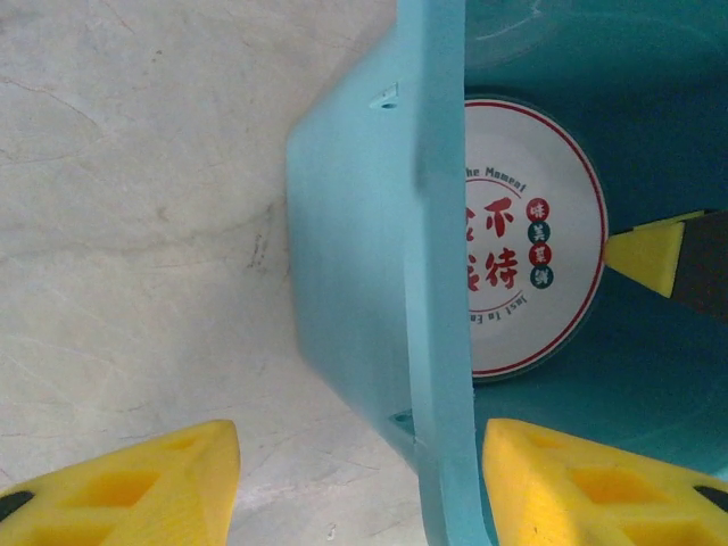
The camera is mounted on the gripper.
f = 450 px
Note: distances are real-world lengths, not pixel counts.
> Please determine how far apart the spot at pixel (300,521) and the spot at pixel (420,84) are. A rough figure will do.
approximately 292mm
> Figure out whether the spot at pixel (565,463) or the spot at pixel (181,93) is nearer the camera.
the spot at pixel (565,463)
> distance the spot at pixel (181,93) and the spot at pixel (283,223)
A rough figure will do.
approximately 93mm
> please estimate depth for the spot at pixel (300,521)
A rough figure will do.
approximately 301mm
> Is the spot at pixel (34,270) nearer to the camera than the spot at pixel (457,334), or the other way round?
the spot at pixel (457,334)
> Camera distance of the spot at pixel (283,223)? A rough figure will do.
approximately 282mm
